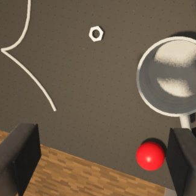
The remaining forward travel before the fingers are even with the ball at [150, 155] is 0.174 m.
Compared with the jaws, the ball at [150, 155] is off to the right.
